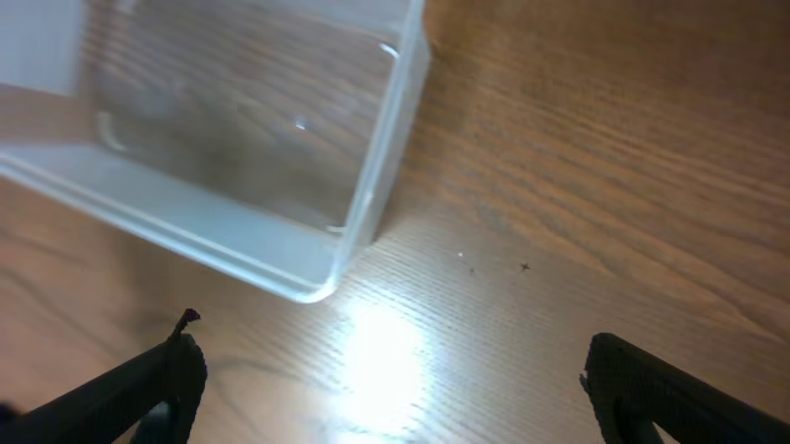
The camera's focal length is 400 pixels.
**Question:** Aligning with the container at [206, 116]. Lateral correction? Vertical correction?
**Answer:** left: 159 millimetres, then up: 11 millimetres

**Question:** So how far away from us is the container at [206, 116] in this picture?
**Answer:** 339 millimetres

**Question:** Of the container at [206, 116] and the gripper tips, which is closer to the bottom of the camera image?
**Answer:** the gripper tips

